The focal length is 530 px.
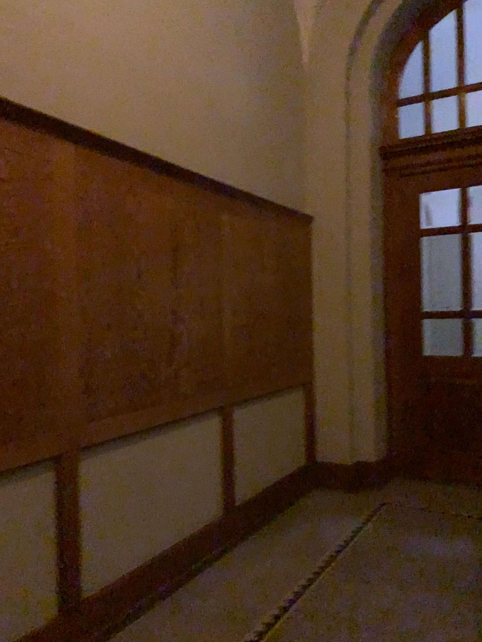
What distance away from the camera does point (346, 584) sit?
281cm

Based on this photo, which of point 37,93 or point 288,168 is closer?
point 37,93

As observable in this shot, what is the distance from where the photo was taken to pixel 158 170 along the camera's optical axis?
2832 mm

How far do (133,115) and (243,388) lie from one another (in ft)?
6.09

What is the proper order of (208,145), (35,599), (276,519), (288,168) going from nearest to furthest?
(35,599) → (208,145) → (276,519) → (288,168)

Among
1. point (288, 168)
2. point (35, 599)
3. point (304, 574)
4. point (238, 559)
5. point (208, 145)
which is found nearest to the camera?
point (35, 599)

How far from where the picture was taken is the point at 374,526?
11.7 ft

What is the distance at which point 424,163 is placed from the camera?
451cm

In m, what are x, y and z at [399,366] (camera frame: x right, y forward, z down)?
(1.38, 4.62, 0.45)

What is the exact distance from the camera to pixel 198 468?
316 cm

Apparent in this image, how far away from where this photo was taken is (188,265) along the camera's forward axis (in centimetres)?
306

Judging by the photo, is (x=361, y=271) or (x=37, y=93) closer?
(x=37, y=93)

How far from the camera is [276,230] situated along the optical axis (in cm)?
409

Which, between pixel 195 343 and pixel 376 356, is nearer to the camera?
pixel 195 343

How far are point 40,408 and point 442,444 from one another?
3.43m

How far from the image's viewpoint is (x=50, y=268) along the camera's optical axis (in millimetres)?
2186

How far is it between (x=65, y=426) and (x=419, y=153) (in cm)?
370

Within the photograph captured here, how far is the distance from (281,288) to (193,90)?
1.59 m

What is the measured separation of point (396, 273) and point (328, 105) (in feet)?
5.01

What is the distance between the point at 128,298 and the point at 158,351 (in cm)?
36

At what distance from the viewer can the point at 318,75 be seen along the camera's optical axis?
4.40m

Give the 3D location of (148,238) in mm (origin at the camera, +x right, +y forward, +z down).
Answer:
(-472, 2742, -389)

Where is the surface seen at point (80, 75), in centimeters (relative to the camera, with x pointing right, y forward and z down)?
(-72, 240, -108)
